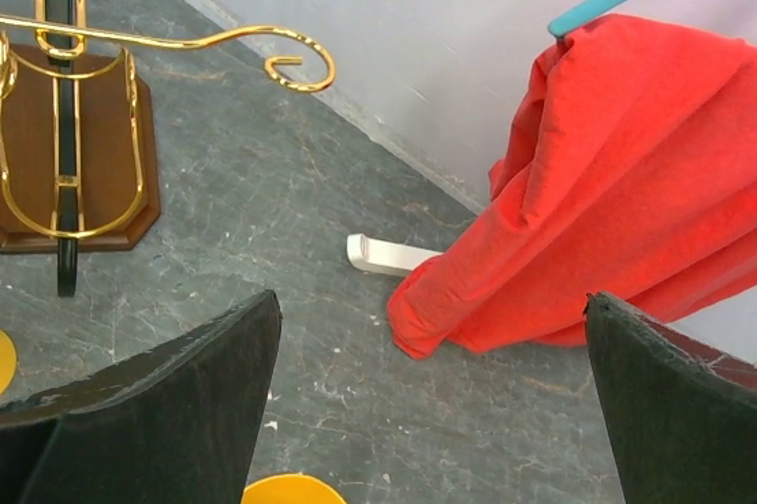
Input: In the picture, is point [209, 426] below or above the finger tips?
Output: below
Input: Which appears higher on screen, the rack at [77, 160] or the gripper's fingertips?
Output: the rack at [77, 160]
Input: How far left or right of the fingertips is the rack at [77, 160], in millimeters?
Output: left 300
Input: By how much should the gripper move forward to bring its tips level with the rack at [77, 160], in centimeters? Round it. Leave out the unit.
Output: 26
